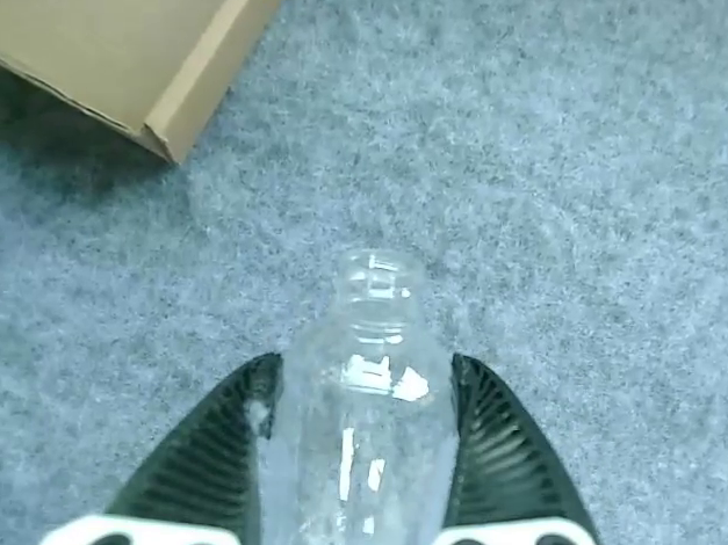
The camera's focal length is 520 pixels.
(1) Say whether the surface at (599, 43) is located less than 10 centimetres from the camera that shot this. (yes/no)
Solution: no
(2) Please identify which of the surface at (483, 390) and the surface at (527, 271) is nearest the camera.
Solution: The surface at (483, 390), I think.
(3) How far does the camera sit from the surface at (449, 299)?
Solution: Estimated at 20.0 centimetres.
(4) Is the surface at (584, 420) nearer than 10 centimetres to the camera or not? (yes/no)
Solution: no
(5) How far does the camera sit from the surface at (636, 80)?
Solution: It's about 21.7 centimetres away.
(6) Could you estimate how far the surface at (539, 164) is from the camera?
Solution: About 20.8 centimetres.
